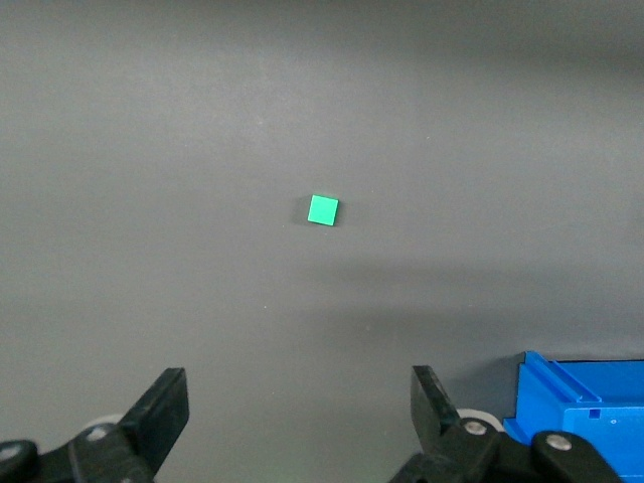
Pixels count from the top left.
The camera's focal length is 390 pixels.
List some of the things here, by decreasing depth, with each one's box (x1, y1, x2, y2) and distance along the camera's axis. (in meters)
- green cube: [308, 195, 339, 226], 0.545 m
- blue plastic bin: [504, 352, 644, 483], 0.472 m

